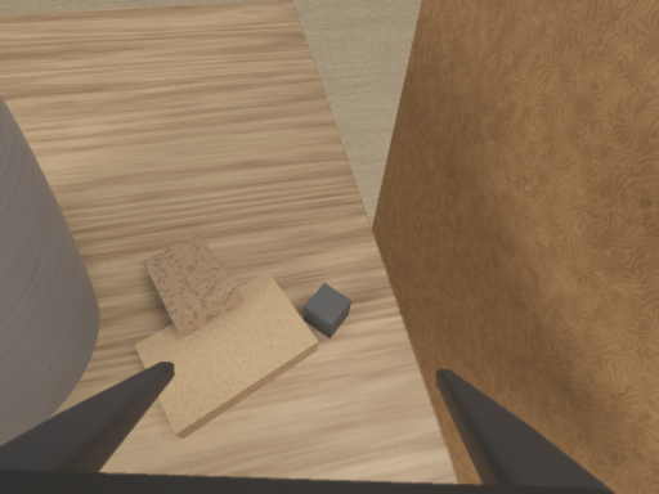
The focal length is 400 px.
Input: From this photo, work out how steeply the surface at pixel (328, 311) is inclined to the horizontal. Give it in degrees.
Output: Approx. 1 degree.
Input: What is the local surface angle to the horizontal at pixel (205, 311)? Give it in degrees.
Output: Approx. 72 degrees.
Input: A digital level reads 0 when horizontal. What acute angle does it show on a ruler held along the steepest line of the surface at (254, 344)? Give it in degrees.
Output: Approx. 0 degrees.
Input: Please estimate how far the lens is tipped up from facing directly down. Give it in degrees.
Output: Approx. 35 degrees.
